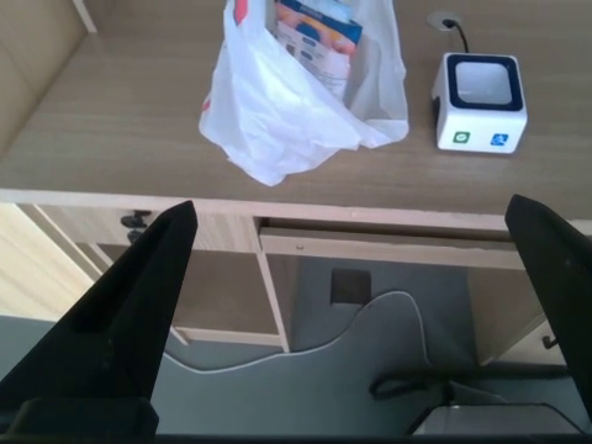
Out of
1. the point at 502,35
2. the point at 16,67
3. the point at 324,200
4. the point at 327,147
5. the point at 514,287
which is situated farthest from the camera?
the point at 514,287

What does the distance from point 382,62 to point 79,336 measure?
50.7 cm

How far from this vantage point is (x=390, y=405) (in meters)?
0.991

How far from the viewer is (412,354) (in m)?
1.056

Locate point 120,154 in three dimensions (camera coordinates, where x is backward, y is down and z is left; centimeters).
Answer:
(-52.5, -8.4, 22.1)

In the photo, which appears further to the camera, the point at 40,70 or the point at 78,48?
the point at 78,48

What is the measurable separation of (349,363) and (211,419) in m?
0.367

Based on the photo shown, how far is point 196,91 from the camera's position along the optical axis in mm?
594

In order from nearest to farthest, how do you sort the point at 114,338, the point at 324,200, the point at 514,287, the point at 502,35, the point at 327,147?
the point at 114,338
the point at 327,147
the point at 324,200
the point at 502,35
the point at 514,287

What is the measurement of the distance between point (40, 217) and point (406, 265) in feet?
3.038

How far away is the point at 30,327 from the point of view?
1.190 m

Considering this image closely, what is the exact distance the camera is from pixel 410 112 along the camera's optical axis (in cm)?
55.2

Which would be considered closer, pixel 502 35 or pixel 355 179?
pixel 355 179

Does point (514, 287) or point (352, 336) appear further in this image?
point (352, 336)

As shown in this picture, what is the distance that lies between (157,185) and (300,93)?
22.4 cm

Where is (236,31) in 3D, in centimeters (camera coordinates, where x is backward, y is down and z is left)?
(-37.8, -17.3, 5.4)

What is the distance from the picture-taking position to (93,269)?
789 mm

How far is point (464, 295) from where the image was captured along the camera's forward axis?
1.141 meters

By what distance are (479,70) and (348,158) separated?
194 mm

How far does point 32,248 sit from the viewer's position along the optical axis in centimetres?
72.3

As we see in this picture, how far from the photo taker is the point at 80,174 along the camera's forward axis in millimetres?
507

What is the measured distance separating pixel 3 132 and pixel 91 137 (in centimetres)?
12.6

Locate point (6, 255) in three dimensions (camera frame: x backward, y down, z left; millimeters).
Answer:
(-768, 63, 532)
